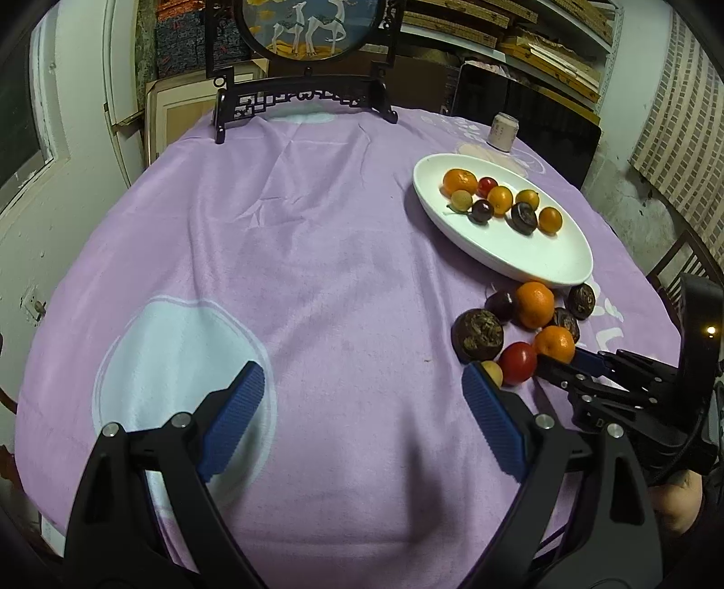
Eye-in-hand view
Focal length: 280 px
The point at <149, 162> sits one hundred one centimetres from the camera.
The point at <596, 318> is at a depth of twenty-four centimetres.
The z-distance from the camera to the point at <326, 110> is fifty-three centimetres.
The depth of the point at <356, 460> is fourteen centimetres.
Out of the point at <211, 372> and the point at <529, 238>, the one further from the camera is the point at <529, 238>.
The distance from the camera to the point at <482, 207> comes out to twenty-nine centimetres.
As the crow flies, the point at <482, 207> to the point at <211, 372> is thirty centimetres.
